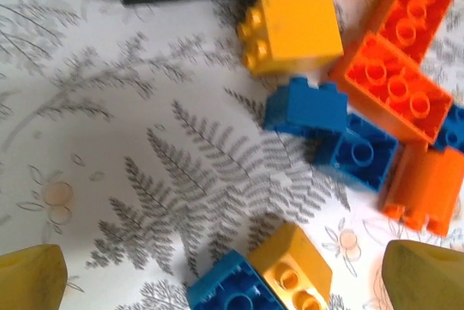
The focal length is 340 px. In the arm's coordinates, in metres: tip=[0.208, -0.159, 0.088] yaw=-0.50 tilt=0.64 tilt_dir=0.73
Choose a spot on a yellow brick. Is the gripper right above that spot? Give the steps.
Yellow brick: pixel (289, 35)
Where the gripper would land: (185, 225)
Error right in the image ≈ 0.045 m
Error up in the image ≈ 0.089 m
Image right, in the arm's axes = (cos(yaw), sin(yaw)) = (cos(-0.50), sin(-0.50)) = (0.878, -0.479)
Image up, in the arm's axes = (-sin(yaw), cos(yaw)) = (0.479, 0.878)
Move = error right × image right + error up × image up = 0.045 × (0.878, -0.479) + 0.089 × (0.479, 0.878) = (0.082, 0.057) m
Goal = tip + move = (0.208, -0.159) + (0.082, 0.057) = (0.290, -0.102) m
Distance to move = √(0.082² + 0.057²) = 0.100 m
Lined up (within 0.02 m)? 0.100 ≥ 0.02, so no
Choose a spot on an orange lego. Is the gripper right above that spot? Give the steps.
Orange lego: pixel (287, 259)
Where the gripper would land: (185, 225)
Error right in the image ≈ 0.042 m
Error up in the image ≈ -0.014 m
Image right, in the arm's axes = (cos(yaw), sin(yaw)) = (cos(-0.50), sin(-0.50)) = (0.878, -0.479)
Image up, in the arm's axes = (-sin(yaw), cos(yaw)) = (0.479, 0.878)
Move = error right × image right + error up × image up = 0.042 × (0.878, -0.479) + (-0.014) × (0.479, 0.878) = (0.030, -0.032) m
Goal = tip + move = (0.208, -0.159) + (0.030, -0.032) = (0.238, -0.191) m
Distance to move = √(0.030² + (-0.032)²) = 0.044 m
Lined up (within 0.02 m)? 0.044 ≥ 0.02, so no
